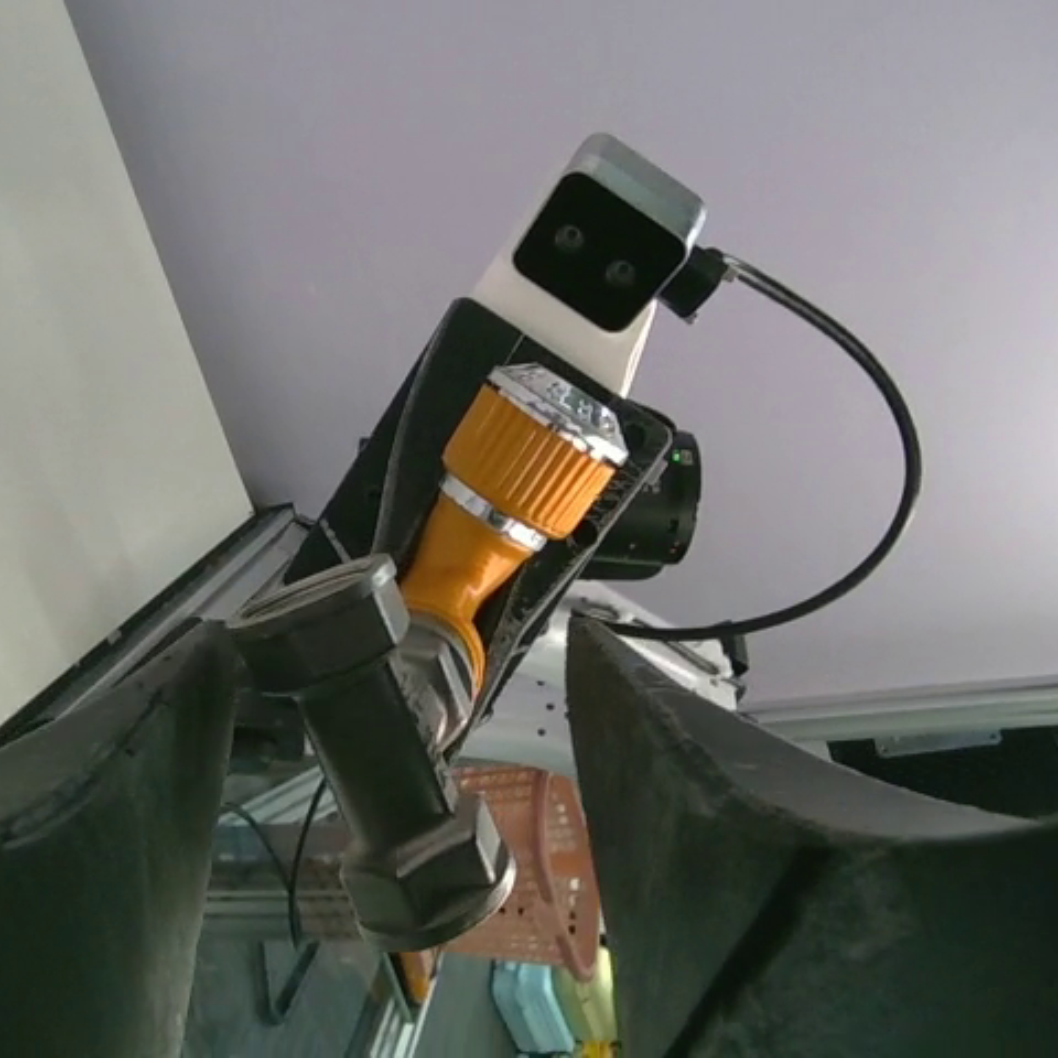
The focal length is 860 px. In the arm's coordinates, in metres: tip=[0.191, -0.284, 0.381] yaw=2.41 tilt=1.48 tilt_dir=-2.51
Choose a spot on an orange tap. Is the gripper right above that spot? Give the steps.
Orange tap: pixel (499, 503)
Going straight down, the gripper lands: left of the picture
Gap right in the picture ≈ 0.038 m
Gap up in the picture ≈ 0.044 m
Picture right, in the arm's axes = (cos(yaw), sin(yaw)) = (cos(2.41), sin(2.41)) = (-0.744, 0.668)
Picture up, in the arm's axes = (-sin(yaw), cos(yaw)) = (-0.668, -0.744)
Move = gap right × picture right + gap up × picture up = 0.038 × (-0.744, 0.668) + 0.044 × (-0.668, -0.744) = (-0.058, -0.007) m
Goal = tip + move = (0.191, -0.284) + (-0.058, -0.007) = (0.133, -0.291) m
Distance to move = √((-0.058)² + (-0.007)²) = 0.058 m
Lined up (within 0.02 m)? 0.058 ≥ 0.02, so no
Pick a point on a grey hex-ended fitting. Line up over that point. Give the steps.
Grey hex-ended fitting: pixel (389, 752)
Going straight down, the gripper lands: left of the picture
Gap right in the picture ≈ -0.018 m (measured in the arm's xy plane; from this camera angle, the point appears right of the landing spot)
Gap up in the picture ≈ -0.024 m
Picture right, in the arm's axes = (cos(yaw), sin(yaw)) = (cos(2.41), sin(2.41)) = (-0.744, 0.668)
Picture up, in the arm's axes = (-sin(yaw), cos(yaw)) = (-0.668, -0.744)
Move = gap right × picture right + gap up × picture up = -0.018 × (-0.744, 0.668) + (-0.024) × (-0.668, -0.744) = (0.029, 0.006) m
Goal = tip + move = (0.191, -0.284) + (0.029, 0.006) = (0.220, -0.278) m
Distance to move = √(0.029² + 0.006²) = 0.030 m
Lined up to begin with (within 0.02 m)? 0.030 ≥ 0.02, so no
